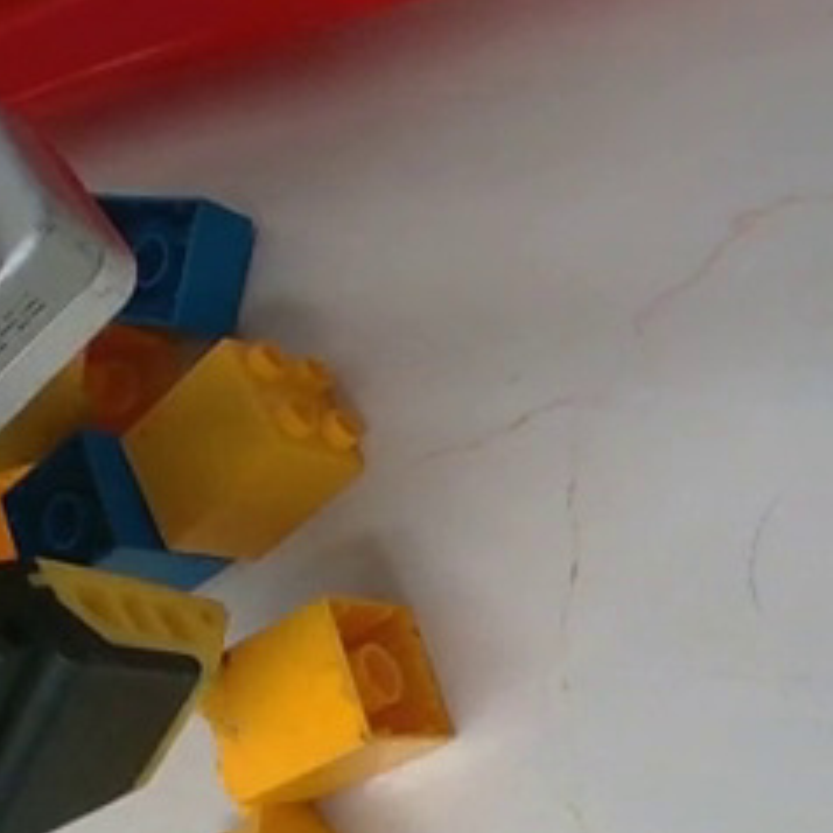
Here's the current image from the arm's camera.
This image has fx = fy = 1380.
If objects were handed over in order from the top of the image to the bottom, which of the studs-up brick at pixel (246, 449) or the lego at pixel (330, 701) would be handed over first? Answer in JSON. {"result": "the studs-up brick"}
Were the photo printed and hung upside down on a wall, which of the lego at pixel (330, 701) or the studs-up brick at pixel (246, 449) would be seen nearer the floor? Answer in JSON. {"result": "the studs-up brick"}
